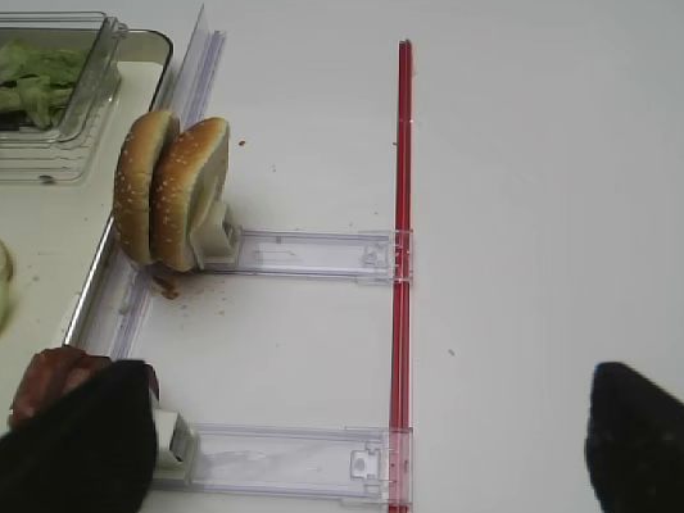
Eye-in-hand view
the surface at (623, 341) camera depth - 36.7 cm
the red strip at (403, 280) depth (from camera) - 39.7 cm
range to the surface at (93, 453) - 9.9 cm
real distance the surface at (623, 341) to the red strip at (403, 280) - 13.5 cm
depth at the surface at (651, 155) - 45.0 cm
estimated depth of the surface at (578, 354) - 36.3 cm
